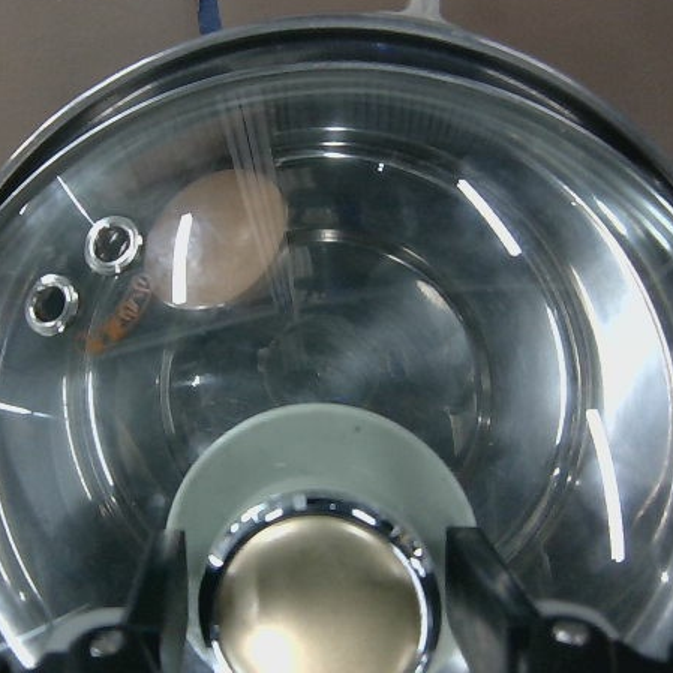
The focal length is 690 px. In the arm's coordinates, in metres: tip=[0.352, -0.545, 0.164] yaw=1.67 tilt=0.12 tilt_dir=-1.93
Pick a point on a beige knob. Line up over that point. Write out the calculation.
Beige knob: at (320, 589)
Spot straight below the gripper: (315, 569)
Error right in the picture ≈ 0.003 m
Error up in the picture ≈ 0.006 m (as if seen from straight overhead; perspective puts the point's pixel below the landing spot)
Picture right, in the arm's axes = (cos(yaw), sin(yaw)) = (cos(1.67), sin(1.67)) = (-0.099, 0.995)
Picture up, in the arm's axes = (-sin(yaw), cos(yaw)) = (-0.995, -0.099)
Move = error right × picture right + error up × picture up = 0.003 × (-0.099, 0.995) + 0.006 × (-0.995, -0.099) = (-0.006, 0.002) m
Target = tip + move = (0.352, -0.545) + (-0.006, 0.002) = (0.346, -0.543) m
Length of the move = √((-0.006)² + 0.002²) = 0.006 m
Already lined up (within 0.02 m)? 0.006 < 0.02, so yes
